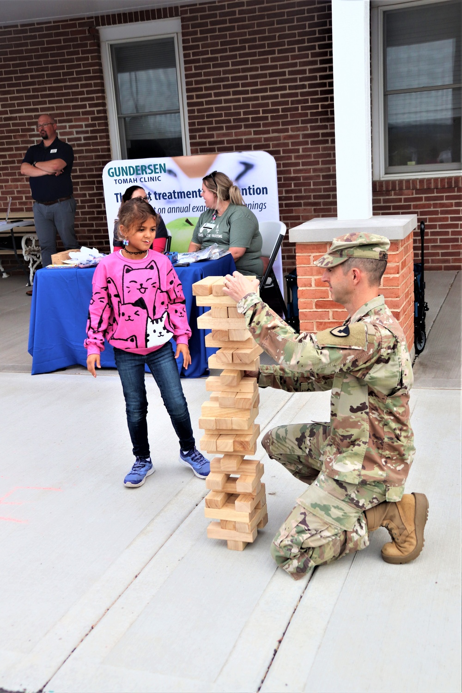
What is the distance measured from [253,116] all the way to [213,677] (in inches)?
295

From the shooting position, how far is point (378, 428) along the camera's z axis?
256 centimetres

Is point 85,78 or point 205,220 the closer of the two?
point 205,220

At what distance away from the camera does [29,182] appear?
8.55 meters

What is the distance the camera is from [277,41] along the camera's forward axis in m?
8.23

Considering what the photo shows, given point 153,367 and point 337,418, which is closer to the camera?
point 337,418

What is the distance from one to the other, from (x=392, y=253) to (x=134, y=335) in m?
1.92

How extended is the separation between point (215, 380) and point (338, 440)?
595 mm

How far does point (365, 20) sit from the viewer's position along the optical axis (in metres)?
4.42

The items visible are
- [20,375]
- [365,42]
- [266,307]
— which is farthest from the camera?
[20,375]

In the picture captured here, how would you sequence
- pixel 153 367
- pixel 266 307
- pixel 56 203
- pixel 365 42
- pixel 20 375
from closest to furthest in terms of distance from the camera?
pixel 266 307
pixel 153 367
pixel 365 42
pixel 20 375
pixel 56 203

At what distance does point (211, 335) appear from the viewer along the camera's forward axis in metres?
2.79

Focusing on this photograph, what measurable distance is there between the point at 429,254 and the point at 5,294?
5317 millimetres

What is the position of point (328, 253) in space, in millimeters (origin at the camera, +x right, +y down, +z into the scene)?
(365, -347, 2572)

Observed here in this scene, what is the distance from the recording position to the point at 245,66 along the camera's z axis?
842 cm

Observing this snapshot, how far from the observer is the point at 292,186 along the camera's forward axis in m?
8.62

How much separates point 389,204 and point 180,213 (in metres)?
2.56

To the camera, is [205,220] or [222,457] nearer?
[222,457]

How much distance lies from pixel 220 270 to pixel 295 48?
4244 millimetres

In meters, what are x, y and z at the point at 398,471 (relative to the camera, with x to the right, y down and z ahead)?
(0.63, 0.47, 2.59)

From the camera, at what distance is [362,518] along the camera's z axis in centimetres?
263

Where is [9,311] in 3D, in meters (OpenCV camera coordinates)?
(-2.50, -0.39, 7.75)

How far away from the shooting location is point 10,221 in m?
9.64
